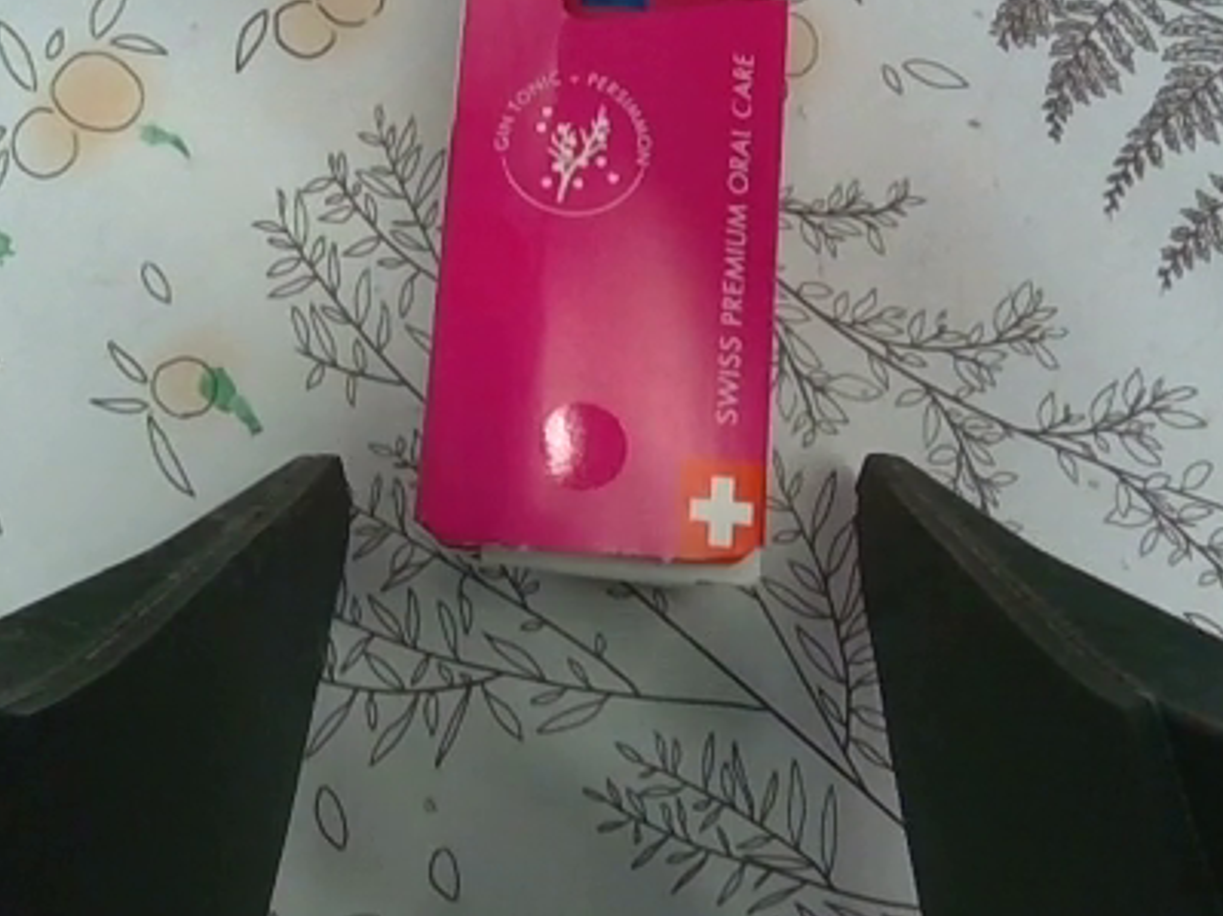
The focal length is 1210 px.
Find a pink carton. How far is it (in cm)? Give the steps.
Position in the image: (596, 427)
Edge pixels: (461, 69), (782, 85)
Size in pixels = √((782 - 461)² + (85 - 69)²) = 321 px
True size ≈ 3.5 cm
Depth = focal length × true size / size in pixels = 1210 × 3.5 / 321 = 13.2 cm
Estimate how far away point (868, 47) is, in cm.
17.0
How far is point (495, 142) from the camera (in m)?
0.126
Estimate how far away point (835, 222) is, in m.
0.165
